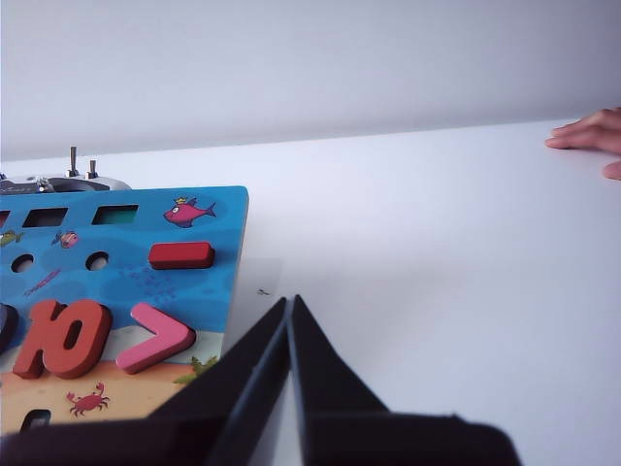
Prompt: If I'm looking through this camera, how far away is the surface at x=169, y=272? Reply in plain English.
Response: In this image, the depth of the surface at x=169, y=272 is roughly 0.238 m.

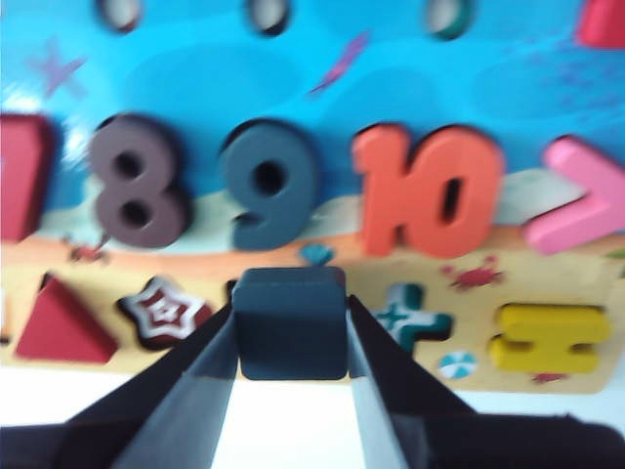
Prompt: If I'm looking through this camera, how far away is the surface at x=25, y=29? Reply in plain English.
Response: In this image, the depth of the surface at x=25, y=29 is roughly 0.121 m.

